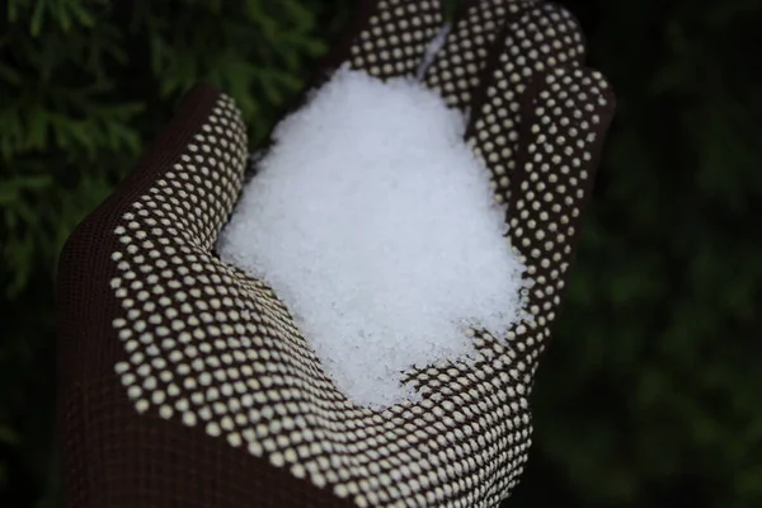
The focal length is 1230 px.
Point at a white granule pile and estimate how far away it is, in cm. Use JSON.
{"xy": [379, 234], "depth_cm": 31.9}
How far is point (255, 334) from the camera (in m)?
0.265
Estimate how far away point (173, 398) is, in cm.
25.3
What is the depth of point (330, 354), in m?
0.294
